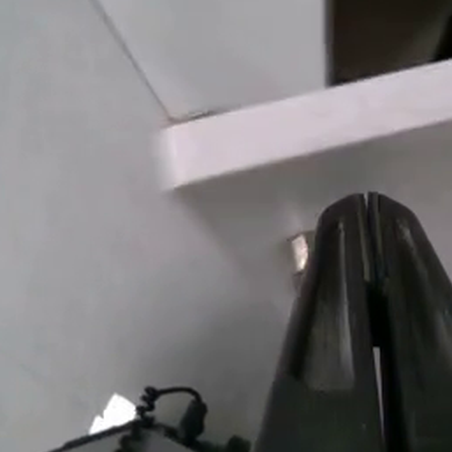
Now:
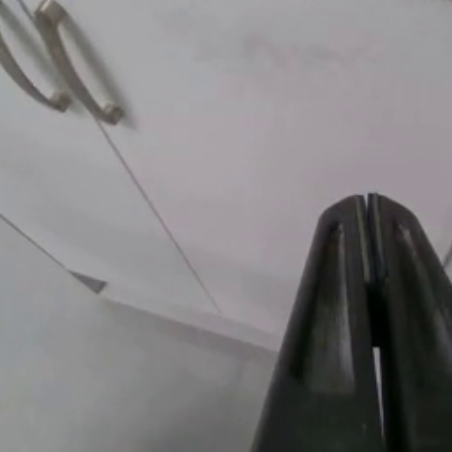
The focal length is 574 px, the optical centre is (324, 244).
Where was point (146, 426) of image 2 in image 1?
[216, 295]
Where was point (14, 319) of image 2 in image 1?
[98, 152]
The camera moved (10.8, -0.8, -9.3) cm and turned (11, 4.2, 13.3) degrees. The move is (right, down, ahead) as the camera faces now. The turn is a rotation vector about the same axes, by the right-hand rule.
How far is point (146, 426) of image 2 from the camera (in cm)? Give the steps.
Match in image 1: (216, 295)
Lens distortion: small
With the camera's turn undone = (216, 295) rotated by (-11, -4.2, -13.3) degrees = (195, 441)
Shift in x = 195 - 146 = 49 px
Pixels from centre = 195 - 324 = -129 px
Depth = (focal length * move right - pixels from centre * move ahead) / shift = (574 * 10.8 - (-129) * (-9.3)) / 49 = (6199.2 - 1199.7) / 49 = 4999.5 / 49 = 102.0 cm
